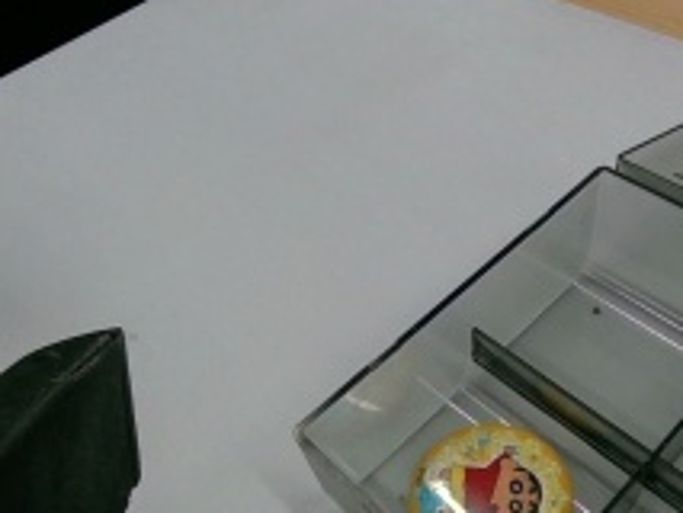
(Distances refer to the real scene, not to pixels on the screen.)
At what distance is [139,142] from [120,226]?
0.06 metres

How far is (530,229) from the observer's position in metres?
0.20

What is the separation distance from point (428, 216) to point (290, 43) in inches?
6.10

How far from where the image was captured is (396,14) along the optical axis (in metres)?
0.38

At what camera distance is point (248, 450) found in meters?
0.21

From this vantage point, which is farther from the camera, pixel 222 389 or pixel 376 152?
pixel 376 152

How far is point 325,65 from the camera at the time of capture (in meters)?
0.36

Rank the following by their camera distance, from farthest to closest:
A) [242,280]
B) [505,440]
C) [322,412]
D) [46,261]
[46,261]
[242,280]
[505,440]
[322,412]

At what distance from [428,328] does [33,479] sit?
12.3 cm

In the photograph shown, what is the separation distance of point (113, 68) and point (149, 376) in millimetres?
211

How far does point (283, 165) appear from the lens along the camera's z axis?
30.7 cm

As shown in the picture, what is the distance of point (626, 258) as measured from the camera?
22.3 centimetres

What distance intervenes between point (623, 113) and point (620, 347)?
12.4 cm

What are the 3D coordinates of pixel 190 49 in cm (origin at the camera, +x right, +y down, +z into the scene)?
(-7.9, -11.0, 38.8)

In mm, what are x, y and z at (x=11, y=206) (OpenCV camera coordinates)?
(-144, -21, 320)

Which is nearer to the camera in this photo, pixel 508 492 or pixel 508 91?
pixel 508 492

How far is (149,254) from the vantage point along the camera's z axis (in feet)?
0.93

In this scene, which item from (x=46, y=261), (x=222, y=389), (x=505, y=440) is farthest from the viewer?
(x=46, y=261)

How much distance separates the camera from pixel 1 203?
322mm

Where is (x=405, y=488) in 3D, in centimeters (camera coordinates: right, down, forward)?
(1.8, 6.6, 19.4)

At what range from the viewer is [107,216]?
0.30 meters

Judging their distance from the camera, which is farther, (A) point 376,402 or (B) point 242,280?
(B) point 242,280

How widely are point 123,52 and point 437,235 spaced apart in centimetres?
22.9
